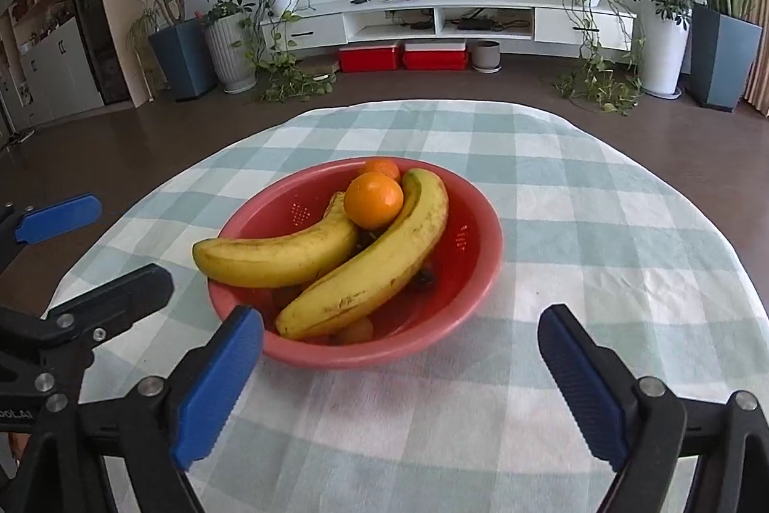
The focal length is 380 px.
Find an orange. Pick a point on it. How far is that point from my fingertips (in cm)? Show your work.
Where the fingertips would meet: pixel (402, 310), depth ≈ 12.9 cm
Orange: pixel (372, 201), depth ≈ 24.8 cm
Ahead = object depth − fingertip depth = 24.8 − 12.9 = 11.9 cm
Right of the fingertips ≈ -1.9 cm
Down from the fingertips ≈ -3.9 cm
Distance = √(ahead² + right² + down²) = √(11.9² + (-1.9)² + (-3.9)²) = 12.7 cm
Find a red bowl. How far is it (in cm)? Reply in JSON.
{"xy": [413, 310], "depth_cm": 25.7}
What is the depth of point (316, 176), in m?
0.310
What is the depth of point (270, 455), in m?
0.179
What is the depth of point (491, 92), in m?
1.735
